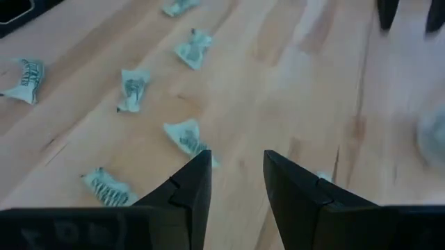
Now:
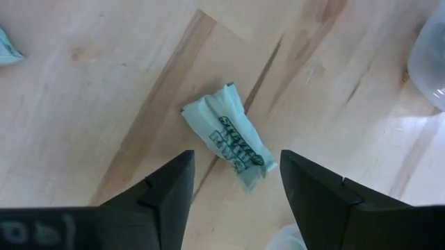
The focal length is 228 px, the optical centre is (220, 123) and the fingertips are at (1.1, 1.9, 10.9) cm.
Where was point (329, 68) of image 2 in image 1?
[370, 160]
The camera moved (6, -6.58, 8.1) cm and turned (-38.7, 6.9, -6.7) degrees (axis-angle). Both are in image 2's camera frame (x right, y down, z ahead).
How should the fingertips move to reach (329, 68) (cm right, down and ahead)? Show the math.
Match in image 1: (370, 160)
Lens distortion: small
Without the rotation = (370, 160) rotated by (38.7, -6.9, 6.7) degrees = (350, 16)
Disparity in y = 16 − 68 = -52 px
Pixels from centre = 16 − 123 = -107 px
Depth = (focal length × move down − pixels from centre × move ahead) / disparity = (228 × (-6.58) − (-107) × 8.1) / (-52) = (-1500.24 − (-866.7)) / (-52) = -633.54 / (-52) = 12.2 cm
Right of the camera = (x − centre x) × depth / focal length = (329 − 220) × 12.2 / 228 = 5.8 cm
Down from the camera = (y − centre y) × depth / focal length = (68 − 123) × 12.2 / 228 = -2.9 cm
From the fingertips = (right, down, depth) − fingertips = (5.8, -2.9, 12.2) − (1.1, 1.9, 10.9) = (4.7, -4.8, 1.3) cm
Is that point where the fingertips would close? no
